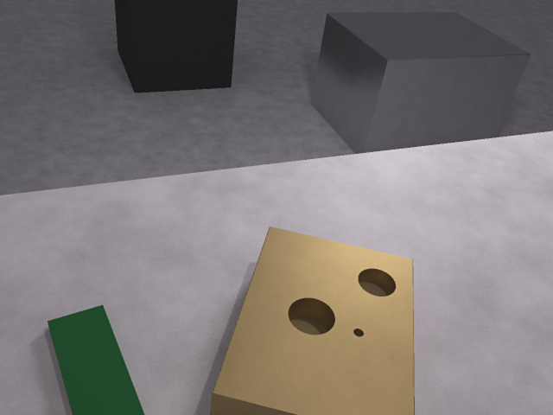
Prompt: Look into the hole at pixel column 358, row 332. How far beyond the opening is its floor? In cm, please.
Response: 0.5

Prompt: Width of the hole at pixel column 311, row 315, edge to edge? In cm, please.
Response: 2.4

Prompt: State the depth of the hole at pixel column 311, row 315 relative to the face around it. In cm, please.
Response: 1.6

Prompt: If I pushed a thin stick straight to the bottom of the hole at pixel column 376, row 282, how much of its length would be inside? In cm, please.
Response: 1.1

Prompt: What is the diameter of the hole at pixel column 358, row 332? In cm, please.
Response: 0.5

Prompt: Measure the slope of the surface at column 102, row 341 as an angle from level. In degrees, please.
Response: 0

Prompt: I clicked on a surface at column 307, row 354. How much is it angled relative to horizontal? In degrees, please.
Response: 0

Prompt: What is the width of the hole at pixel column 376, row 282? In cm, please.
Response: 2.2

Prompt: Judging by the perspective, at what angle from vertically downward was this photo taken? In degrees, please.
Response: 53

